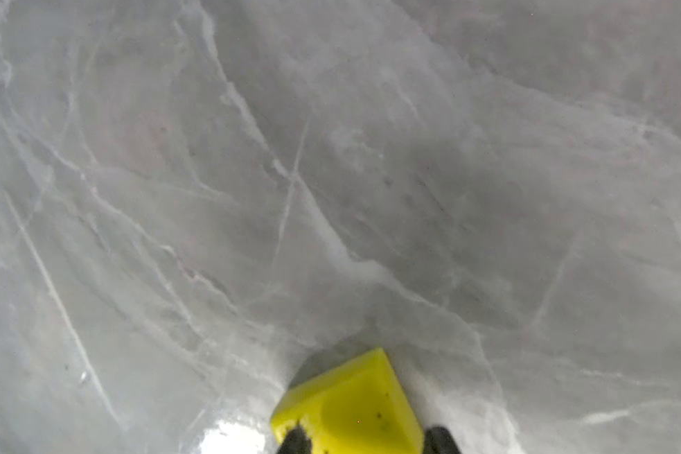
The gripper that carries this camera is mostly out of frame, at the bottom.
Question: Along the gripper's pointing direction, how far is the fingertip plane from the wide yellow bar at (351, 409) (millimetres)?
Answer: 10

